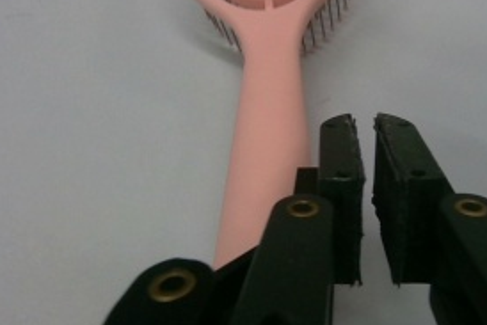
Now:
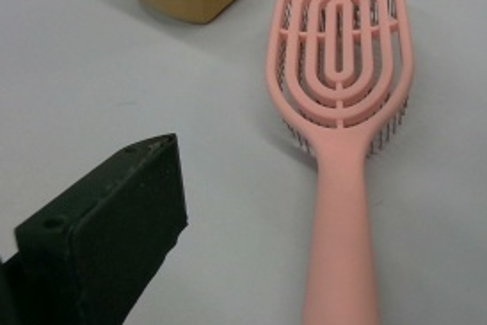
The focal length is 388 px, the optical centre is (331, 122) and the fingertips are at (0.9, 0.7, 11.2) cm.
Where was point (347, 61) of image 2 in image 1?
out of view
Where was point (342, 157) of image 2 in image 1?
[272, 40]
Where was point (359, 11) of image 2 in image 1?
out of view
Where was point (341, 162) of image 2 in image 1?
[271, 46]
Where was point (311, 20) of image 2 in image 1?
out of view
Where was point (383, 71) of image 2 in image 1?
out of view
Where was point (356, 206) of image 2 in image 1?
[288, 92]
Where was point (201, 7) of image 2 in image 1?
out of view
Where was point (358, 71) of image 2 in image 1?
out of view
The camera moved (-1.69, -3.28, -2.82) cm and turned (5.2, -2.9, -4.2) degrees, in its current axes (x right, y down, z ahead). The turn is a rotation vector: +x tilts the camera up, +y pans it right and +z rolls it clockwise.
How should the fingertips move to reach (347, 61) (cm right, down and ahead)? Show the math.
Match in image 1: out of view, so can't triangulate
Depth by eye ≈ 18.7 cm
Right of the camera = (x - centre x) · depth / focal length = (347 - 331) · 18.7 / 388 = 0.8 cm
Down from the camera = (y - centre y) · depth / focal length = (61 - 122) · 18.7 / 388 = -2.9 cm
Offset = (right, down, depth) - fingertips = (0.8, -2.9, 18.7) - (0.9, 0.7, 11.2) = (-0.1, -3.6, 7.5) cm
Between the fingers? no
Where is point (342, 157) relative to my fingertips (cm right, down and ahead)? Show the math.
Match in image 1: (272, 40)
Lens distortion: small
With the camera's turn undone = (272, 40) rotated by (-5.2, 2.9, 4.2) degrees = (297, 73)
Disparity in y = 73 - 157 = -84 px
Pixels from centre = 73 - 122 = -49 px
Depth = (focal length · move down - pixels from centre · move ahead) / disparity = (388 · (-3.28) - (-49) · (-2.82)) / (-84) = (-1272.64 - 138.18) / (-84) = -1410.82 / (-84) = 16.8 cm
Right of the camera = (x - centre x) · depth / focal length = (342 - 331) · 16.8 / 388 = 0.5 cm
Down from the camera = (y - centre y) · depth / focal length = (157 - 122) · 16.8 / 388 = 1.5 cm
Offset = (right, down, depth) - fingertips = (0.5, 1.5, 16.8) - (0.9, 0.7, 11.2) = (-0.4, 0.8, 5.6) cm
Between the fingers? no
